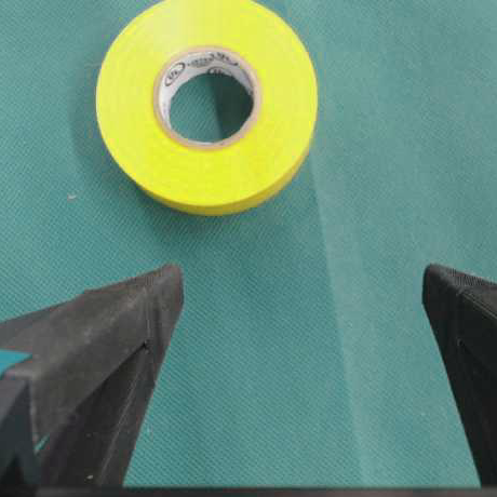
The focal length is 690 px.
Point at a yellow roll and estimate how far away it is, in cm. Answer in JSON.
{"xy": [179, 40], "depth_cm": 23.3}
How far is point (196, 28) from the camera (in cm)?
23.3
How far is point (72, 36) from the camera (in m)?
0.253
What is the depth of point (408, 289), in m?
0.240
